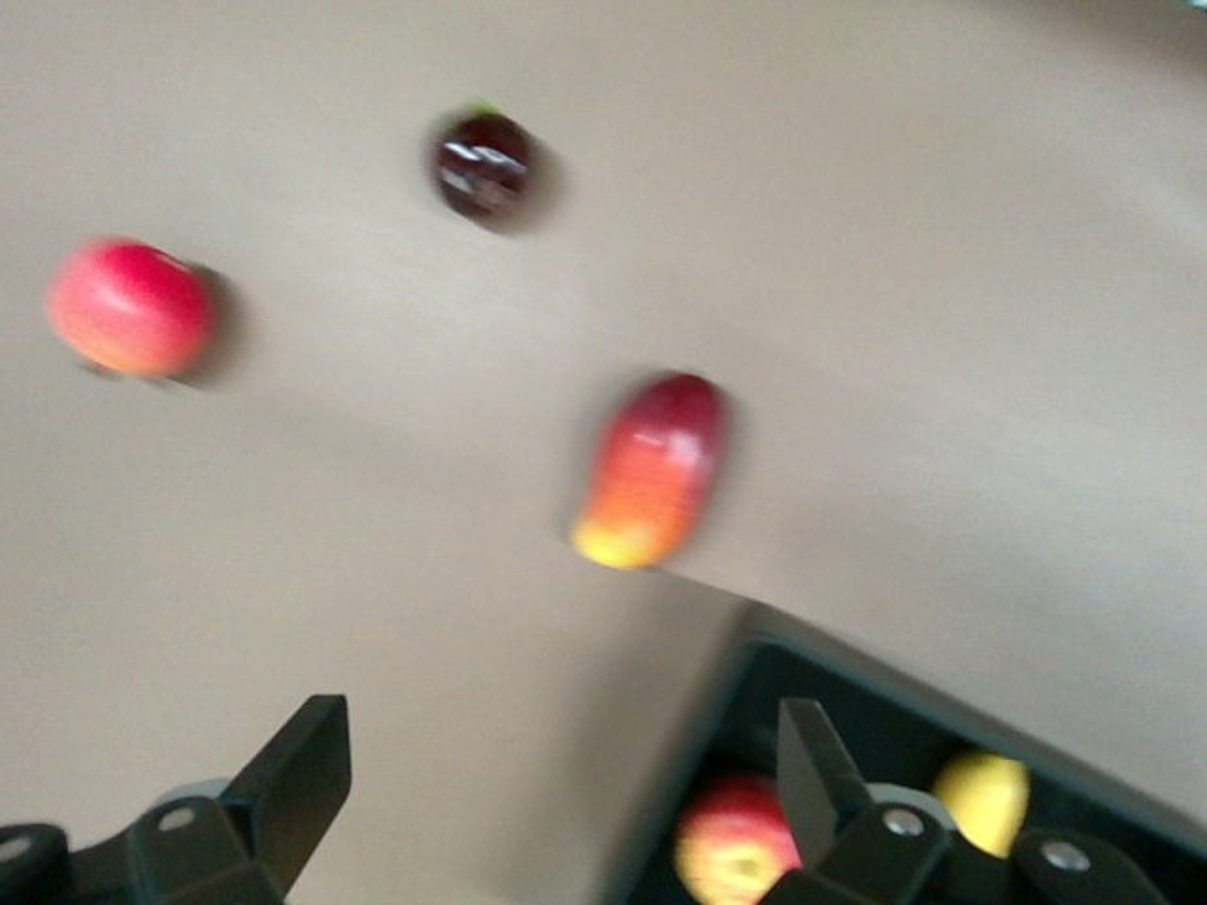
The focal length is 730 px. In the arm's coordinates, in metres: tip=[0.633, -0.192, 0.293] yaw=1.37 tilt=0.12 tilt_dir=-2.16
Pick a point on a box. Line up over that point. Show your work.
Box: pixel (830, 675)
Where the gripper would land: (641, 551)
Offset right in the picture ≈ 0.112 m
Offset up in the picture ≈ -0.085 m
Picture right, in the arm's axes = (cos(yaw), sin(yaw)) = (cos(1.37), sin(1.37)) = (0.199, 0.980)
Picture up, in the arm's axes = (-sin(yaw), cos(yaw)) = (-0.980, 0.199)
Move = offset right × picture right + offset up × picture up = 0.112 × (0.199, 0.980) + (-0.085) × (-0.980, 0.199) = (0.106, 0.093) m
Target = tip + move = (0.633, -0.192) + (0.106, 0.093) = (0.739, -0.099) m
Length of the move = √(0.106² + 0.093²) = 0.141 m
Already lined up (within 0.02 m)? 0.141 ≥ 0.02, so no
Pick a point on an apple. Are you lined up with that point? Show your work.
Apple: pixel (734, 841)
Where the gripper would land: (641, 551)
Offset right in the picture ≈ 0.050 m
Offset up in the picture ≈ -0.159 m
Picture right, in the arm's axes = (cos(yaw), sin(yaw)) = (cos(1.37), sin(1.37)) = (0.199, 0.980)
Picture up, in the arm's axes = (-sin(yaw), cos(yaw)) = (-0.980, 0.199)
Move = offset right × picture right + offset up × picture up = 0.050 × (0.199, 0.980) + (-0.159) × (-0.980, 0.199) = (0.166, 0.017) m
Target = tip + move = (0.633, -0.192) + (0.166, 0.017) = (0.799, -0.175) m
Length of the move = √(0.166² + 0.017²) = 0.167 m
Lined up (within 0.02 m)? 0.167 ≥ 0.02, so no
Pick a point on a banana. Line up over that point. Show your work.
Banana: pixel (981, 802)
Where the gripper would land: (641, 551)
Offset right in the picture ≈ 0.189 m
Offset up in the picture ≈ -0.145 m
Picture right, in the arm's axes = (cos(yaw), sin(yaw)) = (cos(1.37), sin(1.37)) = (0.199, 0.980)
Picture up, in the arm's axes = (-sin(yaw), cos(yaw)) = (-0.980, 0.199)
Move = offset right × picture right + offset up × picture up = 0.189 × (0.199, 0.980) + (-0.145) × (-0.980, 0.199) = (0.180, 0.156) m
Target = tip + move = (0.633, -0.192) + (0.180, 0.156) = (0.813, -0.036) m
Length of the move = √(0.180² + 0.156²) = 0.238 m
Already lined up (within 0.02 m)? 0.238 ≥ 0.02, so no
